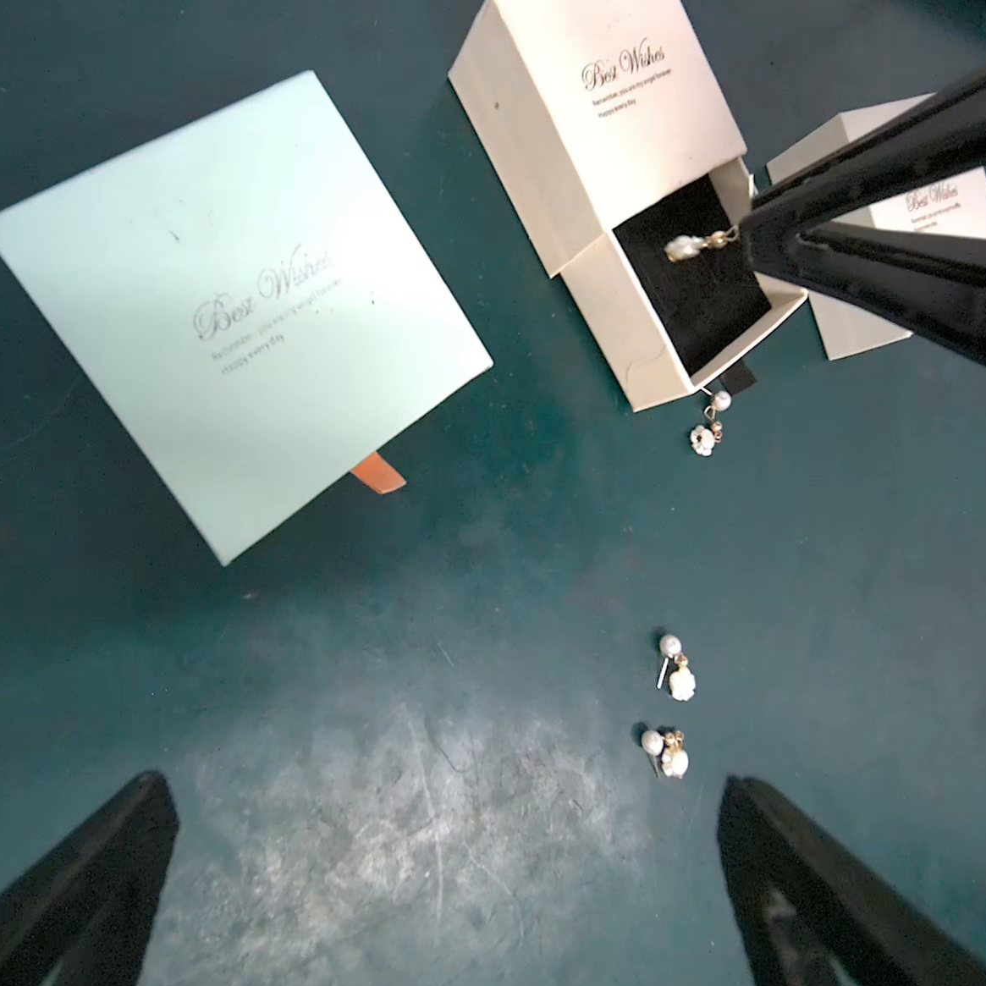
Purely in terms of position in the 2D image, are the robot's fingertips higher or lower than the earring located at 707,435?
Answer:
lower
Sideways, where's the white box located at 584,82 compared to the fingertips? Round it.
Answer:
right 0.04 m
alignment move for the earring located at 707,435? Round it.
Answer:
right 0.11 m / up 0.00 m
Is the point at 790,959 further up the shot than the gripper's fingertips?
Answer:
no
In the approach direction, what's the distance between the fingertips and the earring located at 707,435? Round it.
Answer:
0.16 m
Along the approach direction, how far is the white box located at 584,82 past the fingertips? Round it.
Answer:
0.16 m
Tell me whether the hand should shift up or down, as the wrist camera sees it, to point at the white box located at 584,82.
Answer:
up
